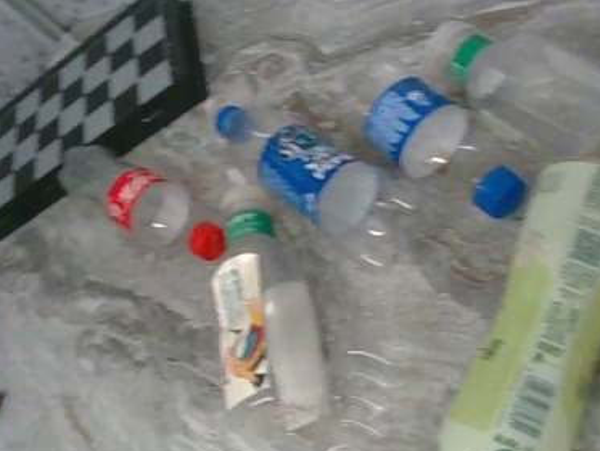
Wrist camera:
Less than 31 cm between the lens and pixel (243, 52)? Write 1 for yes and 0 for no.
0
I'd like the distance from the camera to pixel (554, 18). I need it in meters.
0.473
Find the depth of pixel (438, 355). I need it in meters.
0.403
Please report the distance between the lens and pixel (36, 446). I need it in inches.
22.1
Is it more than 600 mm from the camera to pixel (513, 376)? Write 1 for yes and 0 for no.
0
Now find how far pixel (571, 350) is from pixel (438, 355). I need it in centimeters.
10.2
